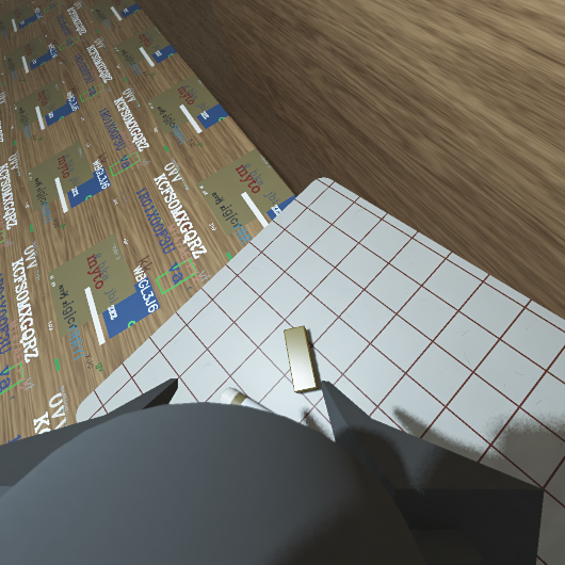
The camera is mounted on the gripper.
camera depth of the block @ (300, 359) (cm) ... 28.1
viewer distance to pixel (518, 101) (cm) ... 42.6
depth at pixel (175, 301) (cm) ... 35.9
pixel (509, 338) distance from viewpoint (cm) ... 27.1
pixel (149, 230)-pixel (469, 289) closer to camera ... pixel (469, 289)
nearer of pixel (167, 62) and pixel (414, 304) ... pixel (414, 304)
